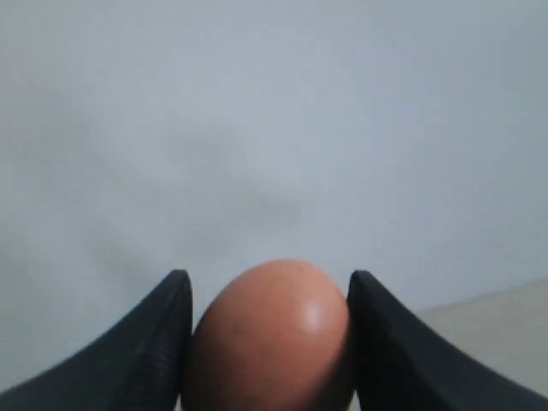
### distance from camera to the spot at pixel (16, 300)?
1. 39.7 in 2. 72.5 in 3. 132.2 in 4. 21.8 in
4

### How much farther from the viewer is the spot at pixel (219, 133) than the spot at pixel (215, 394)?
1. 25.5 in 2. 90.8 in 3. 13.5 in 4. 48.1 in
3

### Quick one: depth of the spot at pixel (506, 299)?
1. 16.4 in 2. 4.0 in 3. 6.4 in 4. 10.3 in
1

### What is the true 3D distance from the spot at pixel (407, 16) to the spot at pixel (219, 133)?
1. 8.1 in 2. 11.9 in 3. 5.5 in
1

